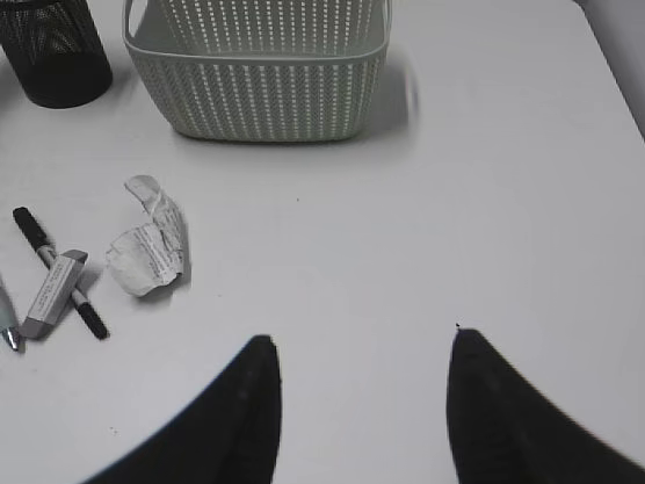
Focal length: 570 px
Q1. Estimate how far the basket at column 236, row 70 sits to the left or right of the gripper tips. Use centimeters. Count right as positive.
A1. -9.0

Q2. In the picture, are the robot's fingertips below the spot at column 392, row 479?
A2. no

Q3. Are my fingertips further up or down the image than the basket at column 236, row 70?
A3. down

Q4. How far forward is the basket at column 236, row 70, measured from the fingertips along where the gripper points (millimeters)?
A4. 337

